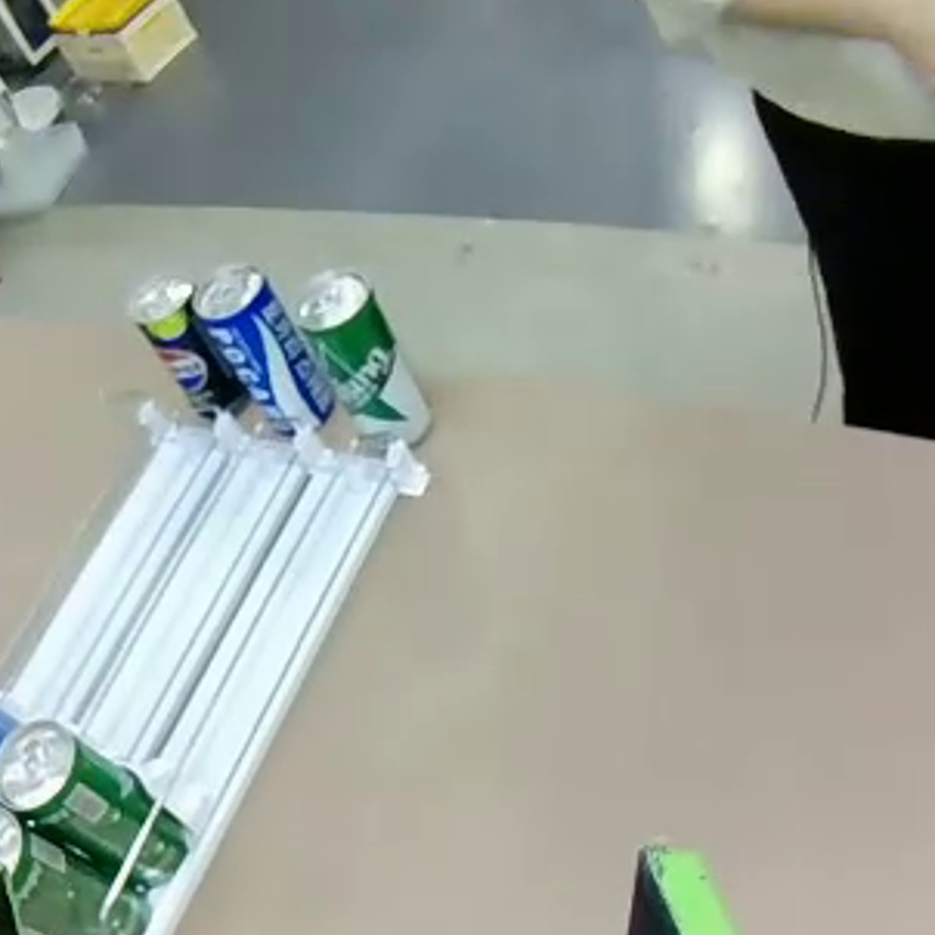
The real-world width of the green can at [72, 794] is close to 0.050 meters.
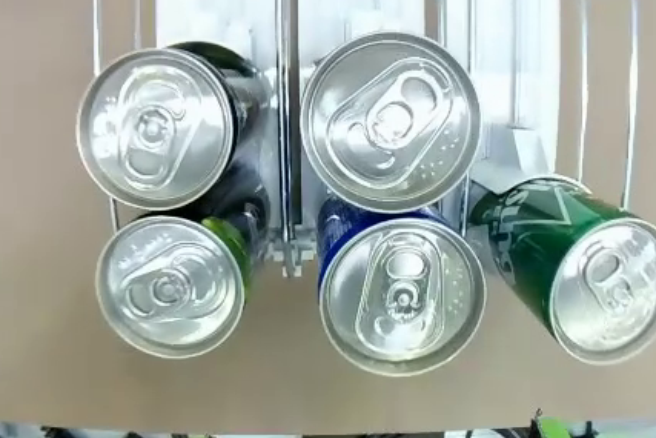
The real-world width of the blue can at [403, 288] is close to 0.050 meters.
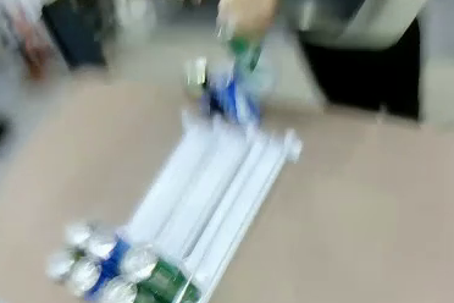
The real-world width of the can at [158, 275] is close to 0.046 meters.
